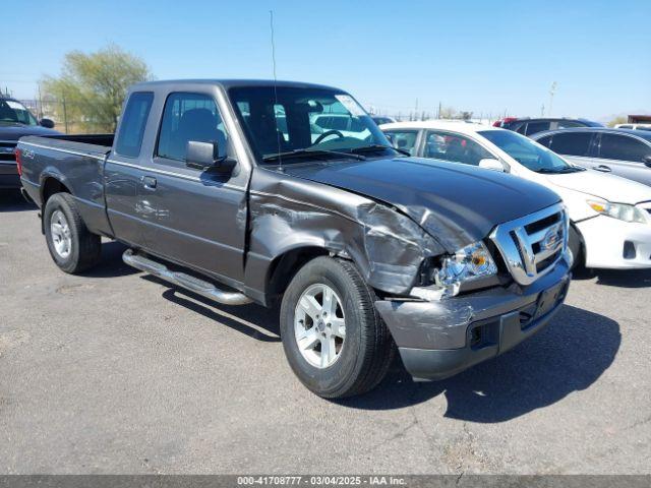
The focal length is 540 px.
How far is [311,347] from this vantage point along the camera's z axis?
11.4 ft

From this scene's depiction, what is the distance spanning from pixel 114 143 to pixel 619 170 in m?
7.39

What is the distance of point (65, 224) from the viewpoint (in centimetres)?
587

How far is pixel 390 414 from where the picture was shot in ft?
10.8

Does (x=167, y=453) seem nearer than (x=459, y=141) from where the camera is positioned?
Yes

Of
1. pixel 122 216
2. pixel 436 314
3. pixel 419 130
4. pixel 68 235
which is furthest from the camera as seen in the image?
pixel 419 130

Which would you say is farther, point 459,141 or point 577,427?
point 459,141

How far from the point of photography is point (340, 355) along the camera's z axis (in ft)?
10.5

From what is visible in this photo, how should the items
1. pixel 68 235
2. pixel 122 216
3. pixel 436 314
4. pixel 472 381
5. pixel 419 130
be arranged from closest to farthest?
pixel 436 314
pixel 472 381
pixel 122 216
pixel 68 235
pixel 419 130

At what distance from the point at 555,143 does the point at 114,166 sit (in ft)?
23.1

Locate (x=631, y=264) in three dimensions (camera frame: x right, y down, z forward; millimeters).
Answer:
(3036, 207, 5371)

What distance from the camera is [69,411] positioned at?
10.8ft

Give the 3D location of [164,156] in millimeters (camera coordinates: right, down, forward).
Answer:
(-1323, -722, 4438)

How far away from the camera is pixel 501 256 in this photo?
298 cm

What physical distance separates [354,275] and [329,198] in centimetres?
48

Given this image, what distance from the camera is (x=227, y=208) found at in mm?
3807

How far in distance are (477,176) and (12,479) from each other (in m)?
3.24

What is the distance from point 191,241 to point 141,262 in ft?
2.83

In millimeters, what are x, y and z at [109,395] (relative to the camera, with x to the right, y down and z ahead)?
(-1385, 974, 3465)

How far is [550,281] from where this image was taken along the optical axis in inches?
131

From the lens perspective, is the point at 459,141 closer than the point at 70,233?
No

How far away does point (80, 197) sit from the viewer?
552 centimetres

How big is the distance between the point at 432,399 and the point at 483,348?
2.43ft
